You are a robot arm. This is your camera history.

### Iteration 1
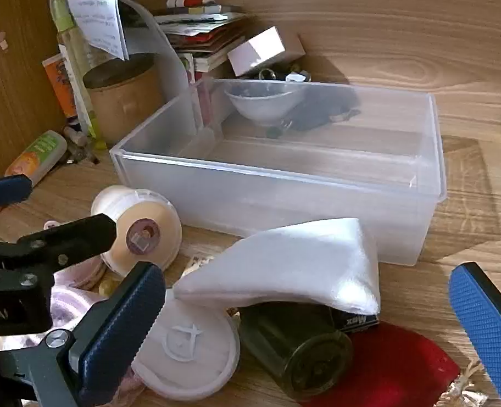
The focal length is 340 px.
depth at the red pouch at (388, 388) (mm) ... 154
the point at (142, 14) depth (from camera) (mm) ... 307
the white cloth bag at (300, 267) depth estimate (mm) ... 154
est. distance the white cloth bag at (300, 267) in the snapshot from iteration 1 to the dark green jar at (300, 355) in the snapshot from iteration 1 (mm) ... 41
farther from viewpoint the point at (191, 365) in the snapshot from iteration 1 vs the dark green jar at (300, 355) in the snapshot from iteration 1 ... point at (191, 365) in the snapshot from iteration 1

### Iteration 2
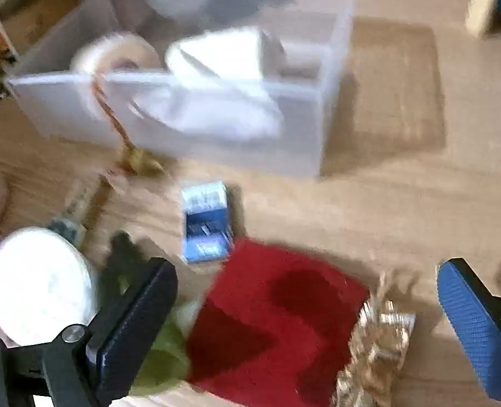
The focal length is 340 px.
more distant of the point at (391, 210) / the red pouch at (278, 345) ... point at (391, 210)
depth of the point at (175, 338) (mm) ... 136
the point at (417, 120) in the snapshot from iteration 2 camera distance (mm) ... 207
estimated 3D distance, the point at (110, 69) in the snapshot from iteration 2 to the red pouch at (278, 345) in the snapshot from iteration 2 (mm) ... 199
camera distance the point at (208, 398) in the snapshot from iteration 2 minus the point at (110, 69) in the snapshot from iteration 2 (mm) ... -65
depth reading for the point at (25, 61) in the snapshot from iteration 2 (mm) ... 219
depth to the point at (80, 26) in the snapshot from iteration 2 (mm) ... 262
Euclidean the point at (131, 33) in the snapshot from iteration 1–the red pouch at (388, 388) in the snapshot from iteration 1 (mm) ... 427
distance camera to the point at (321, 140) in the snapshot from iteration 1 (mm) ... 362
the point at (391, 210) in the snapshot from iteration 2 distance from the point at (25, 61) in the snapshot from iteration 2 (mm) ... 297
